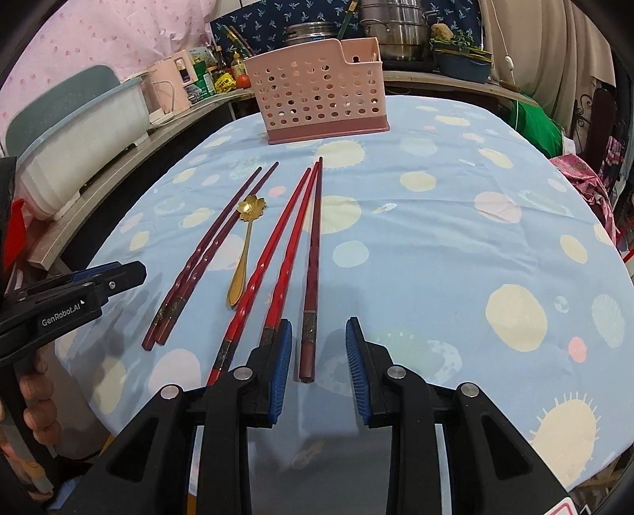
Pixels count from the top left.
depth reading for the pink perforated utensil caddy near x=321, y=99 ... 0.274 m
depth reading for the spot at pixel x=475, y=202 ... 0.175 m
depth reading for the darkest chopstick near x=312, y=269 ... 0.161 m
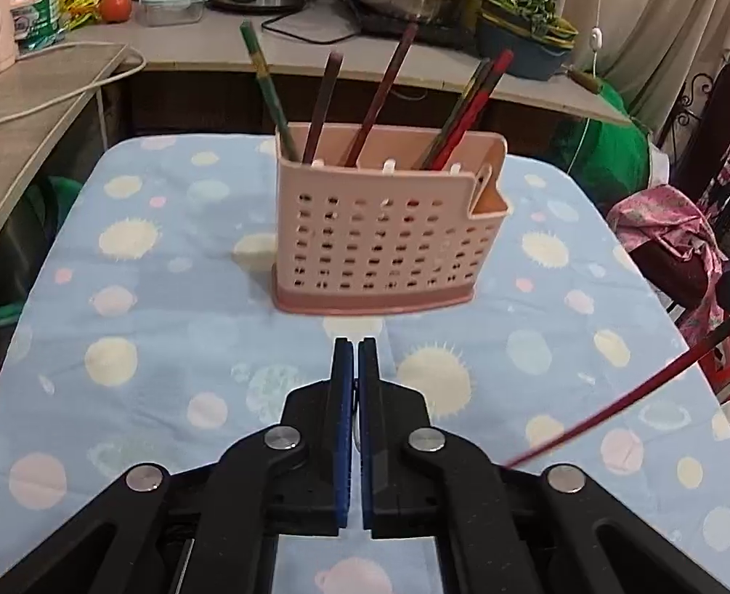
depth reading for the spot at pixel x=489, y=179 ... 0.365 m
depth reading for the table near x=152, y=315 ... 0.343 m
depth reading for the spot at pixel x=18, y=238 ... 0.509 m
